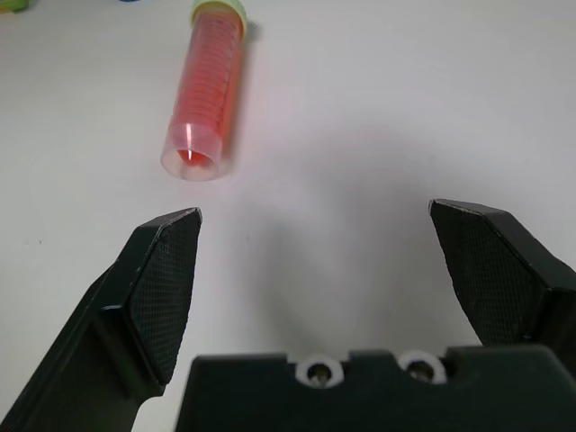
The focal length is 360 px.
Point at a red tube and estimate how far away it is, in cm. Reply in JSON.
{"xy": [207, 100], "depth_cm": 17.4}
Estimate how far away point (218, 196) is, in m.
0.168
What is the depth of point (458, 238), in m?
0.088
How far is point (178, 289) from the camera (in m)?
0.081
